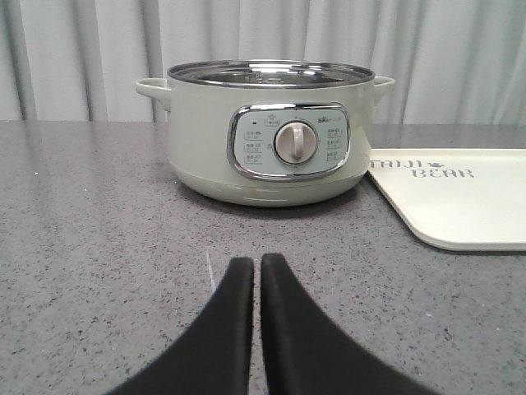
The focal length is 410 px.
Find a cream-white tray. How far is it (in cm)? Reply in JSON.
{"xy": [459, 197], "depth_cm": 46.3}
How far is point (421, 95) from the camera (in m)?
0.794
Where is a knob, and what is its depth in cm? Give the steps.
Pixel: (294, 143)
Edges: (274, 143), (316, 143)
Size in the image = 316 - 274 = 42 px
True size: about 4.0 cm
Depth = focal length * true size / size in the image = 410 * 4.0 / 42 = 39.0 cm
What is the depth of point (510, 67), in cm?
78.0
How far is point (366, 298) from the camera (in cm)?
30.4
